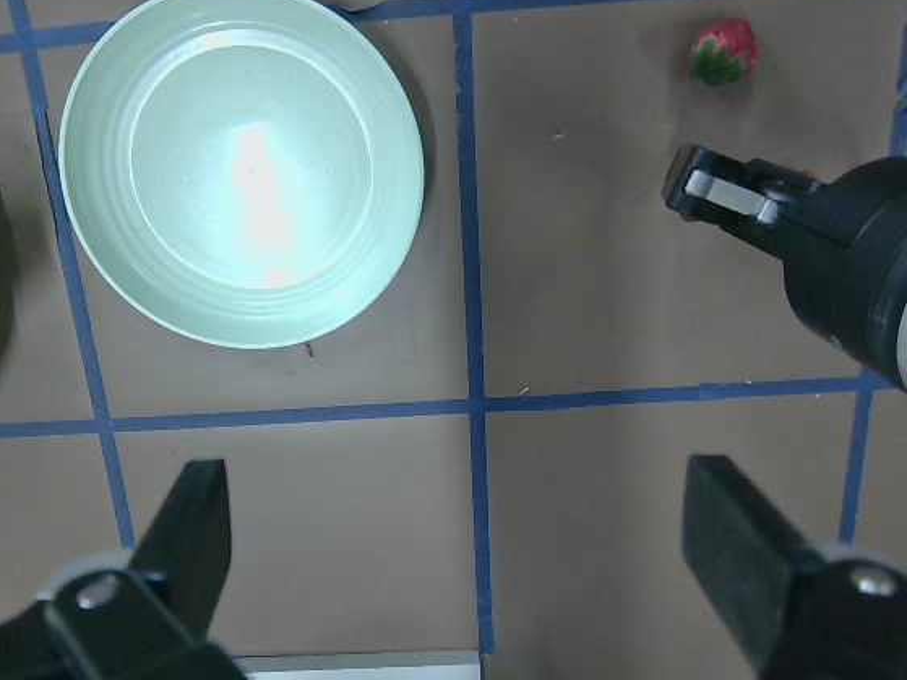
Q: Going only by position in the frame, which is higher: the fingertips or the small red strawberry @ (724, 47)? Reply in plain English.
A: In the frame, the small red strawberry @ (724, 47) appears higher than the fingertips.
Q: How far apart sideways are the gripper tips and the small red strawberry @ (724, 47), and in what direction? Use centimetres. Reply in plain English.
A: The TCP must translate sideways to align with the small red strawberry @ (724, 47), by 14.5 cm to the right.
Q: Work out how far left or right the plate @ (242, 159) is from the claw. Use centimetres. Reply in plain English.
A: For the fingers to line up with the plate @ (242, 159), the hand should shift 10.6 cm to the left.
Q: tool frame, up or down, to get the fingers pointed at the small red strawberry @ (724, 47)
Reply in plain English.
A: In the gripper's own frame, pointing straight at the small red strawberry @ (724, 47) requires the gripper to move up.
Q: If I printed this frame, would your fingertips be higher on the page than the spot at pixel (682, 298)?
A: No.
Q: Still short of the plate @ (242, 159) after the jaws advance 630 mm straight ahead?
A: no
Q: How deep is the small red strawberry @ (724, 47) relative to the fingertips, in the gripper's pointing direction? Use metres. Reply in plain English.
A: The gripper's remaining advance to be level with the small red strawberry @ (724, 47) is 0.251 m.
